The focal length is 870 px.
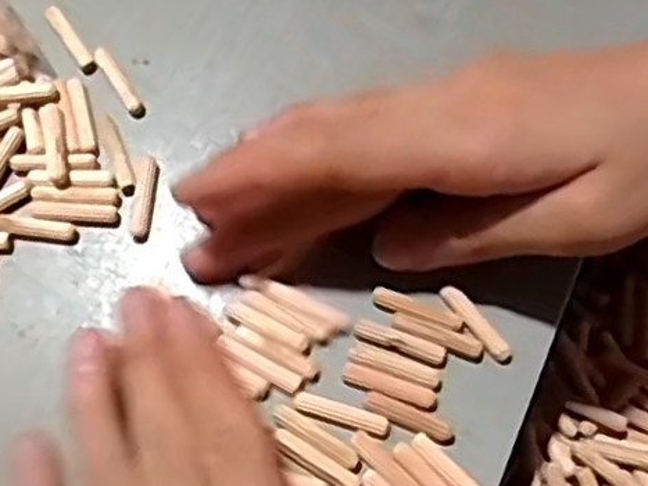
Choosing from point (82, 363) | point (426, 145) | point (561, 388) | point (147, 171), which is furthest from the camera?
point (561, 388)

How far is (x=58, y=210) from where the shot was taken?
290 millimetres

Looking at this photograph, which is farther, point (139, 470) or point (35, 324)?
point (35, 324)

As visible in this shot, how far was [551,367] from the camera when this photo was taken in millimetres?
331

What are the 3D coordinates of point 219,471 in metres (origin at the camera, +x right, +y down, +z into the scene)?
(-0.029, 0.063, 0.243)

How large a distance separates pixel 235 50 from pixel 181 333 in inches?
4.43

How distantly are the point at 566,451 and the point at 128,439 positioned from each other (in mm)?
159

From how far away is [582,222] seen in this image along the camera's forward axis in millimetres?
240

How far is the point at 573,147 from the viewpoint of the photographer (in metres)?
0.24

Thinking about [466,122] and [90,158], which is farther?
[90,158]

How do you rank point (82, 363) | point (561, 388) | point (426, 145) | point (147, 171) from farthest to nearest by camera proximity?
1. point (561, 388)
2. point (147, 171)
3. point (82, 363)
4. point (426, 145)

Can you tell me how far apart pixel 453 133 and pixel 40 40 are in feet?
0.54

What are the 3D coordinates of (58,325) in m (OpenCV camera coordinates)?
(-0.085, 0.026, 0.277)

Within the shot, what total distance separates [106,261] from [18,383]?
4.7 cm

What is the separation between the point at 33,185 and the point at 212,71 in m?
0.07

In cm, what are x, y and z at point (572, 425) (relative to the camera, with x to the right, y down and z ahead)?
(9.1, 6.7, 32.5)

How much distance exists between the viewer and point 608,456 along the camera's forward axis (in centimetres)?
32.0

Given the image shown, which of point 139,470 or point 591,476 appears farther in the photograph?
point 591,476

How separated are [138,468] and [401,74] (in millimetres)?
162

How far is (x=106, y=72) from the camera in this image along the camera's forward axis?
30.8 centimetres

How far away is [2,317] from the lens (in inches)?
11.05

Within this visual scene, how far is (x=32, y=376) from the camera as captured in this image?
0.888ft

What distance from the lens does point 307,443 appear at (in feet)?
0.87
